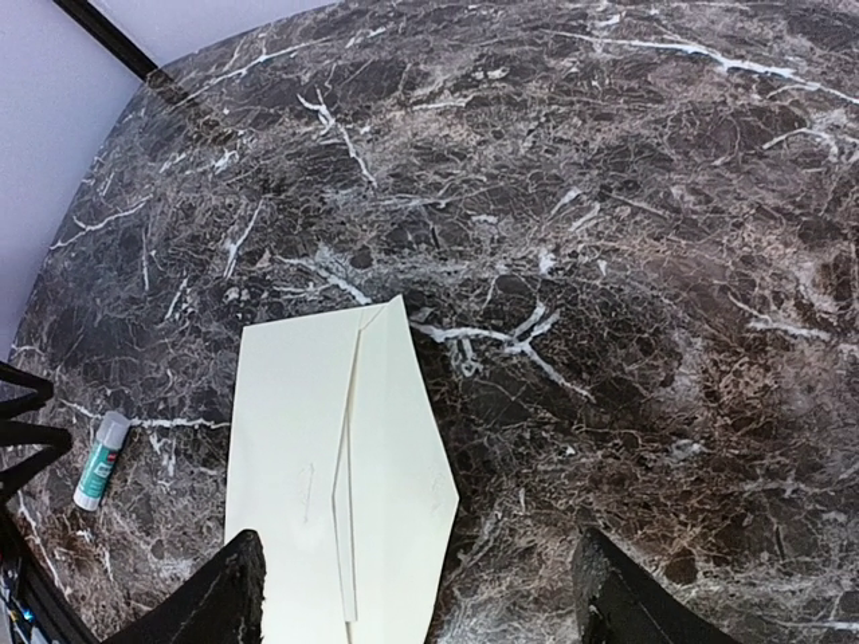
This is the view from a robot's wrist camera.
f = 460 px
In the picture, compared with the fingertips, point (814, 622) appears lower.
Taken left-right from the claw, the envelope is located 4.3 centimeters to the left.
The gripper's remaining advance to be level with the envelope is 11.9 centimeters.
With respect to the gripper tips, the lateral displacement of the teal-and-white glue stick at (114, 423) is 24.3 centimeters to the left.
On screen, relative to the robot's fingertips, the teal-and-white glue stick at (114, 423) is higher.
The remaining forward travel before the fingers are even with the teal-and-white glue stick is 18.1 centimeters.
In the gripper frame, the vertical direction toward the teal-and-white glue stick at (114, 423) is down.
